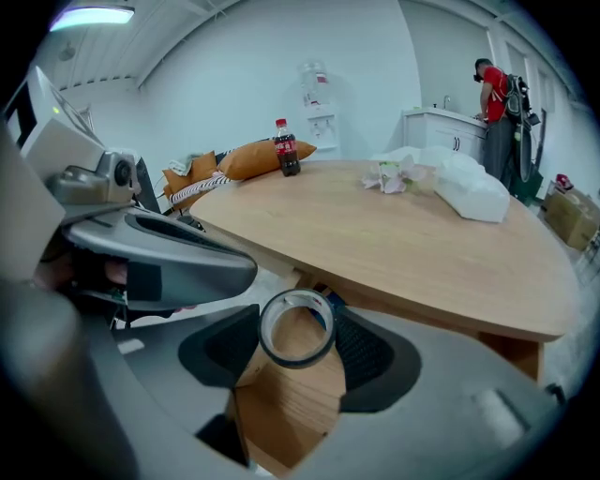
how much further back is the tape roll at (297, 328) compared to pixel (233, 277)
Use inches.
About 3.7 inches.
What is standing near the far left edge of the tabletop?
A bottle of dark soda
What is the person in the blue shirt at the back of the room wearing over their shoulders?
A backpack, but the shirt is red
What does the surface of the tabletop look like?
It has a light wood-like finish.
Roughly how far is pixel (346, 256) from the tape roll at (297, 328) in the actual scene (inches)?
I'd say 5.0 inches.
